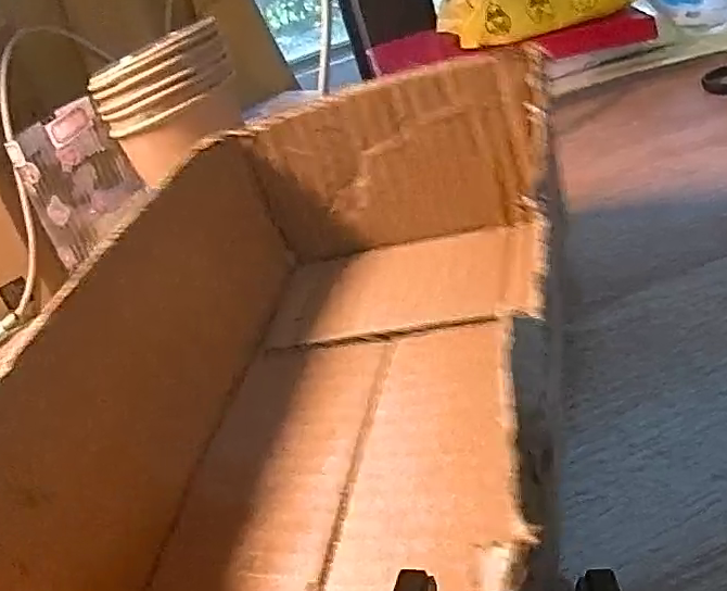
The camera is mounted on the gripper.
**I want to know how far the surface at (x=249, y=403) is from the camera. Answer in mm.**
roughly 215 millimetres

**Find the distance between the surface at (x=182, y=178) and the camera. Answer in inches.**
roughly 8.8 inches

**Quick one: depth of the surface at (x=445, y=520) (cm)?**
roughly 15.3 centimetres

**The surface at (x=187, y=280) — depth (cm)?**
roughly 21.5 centimetres

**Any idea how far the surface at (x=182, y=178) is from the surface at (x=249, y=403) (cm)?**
roughly 8.0 centimetres

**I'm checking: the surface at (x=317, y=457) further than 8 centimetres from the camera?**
yes

